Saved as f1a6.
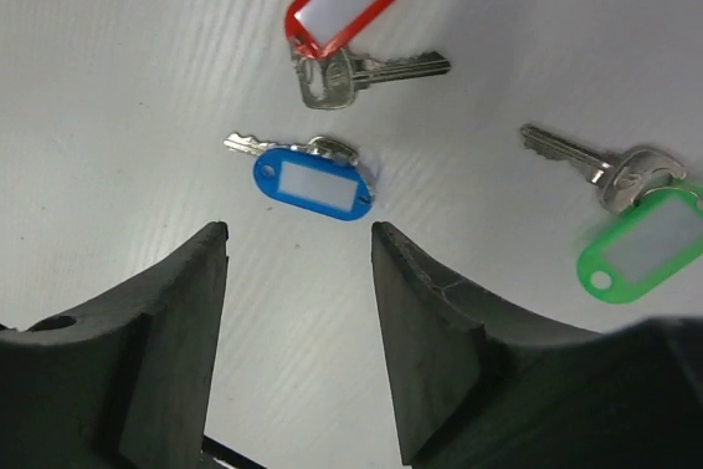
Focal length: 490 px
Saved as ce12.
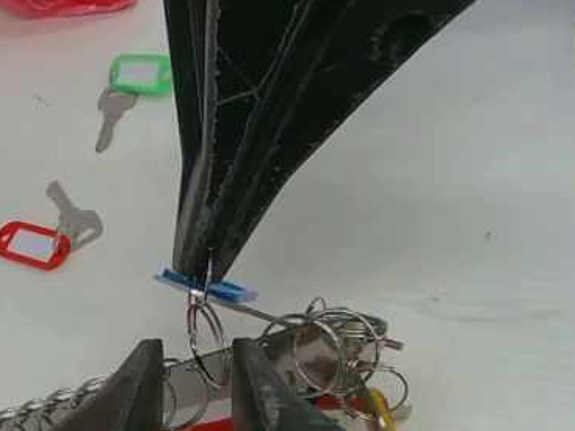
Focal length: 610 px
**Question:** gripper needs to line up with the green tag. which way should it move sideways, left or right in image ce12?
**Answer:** left

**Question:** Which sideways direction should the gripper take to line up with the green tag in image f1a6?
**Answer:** right

